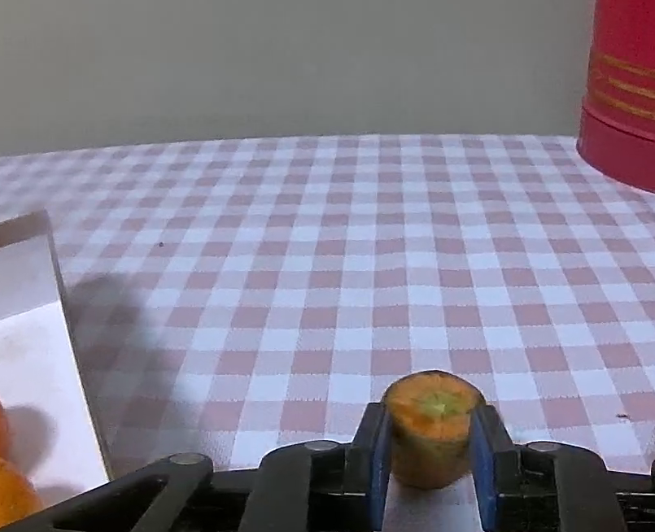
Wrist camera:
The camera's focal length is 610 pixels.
measured depth of point [395, 66] = 45 centimeters
point [507, 55] depth value = 44 centimeters
point [240, 149] vs point [622, 304] depth delta = 19 centimeters
distance between point [458, 250] and point [622, 304] = 8 centimeters
viewer distance to point [458, 250] = 29 centimeters
closer to viewer point [439, 381] vs point [229, 107] = point [439, 381]
range point [240, 149] to point [395, 66] = 14 centimeters
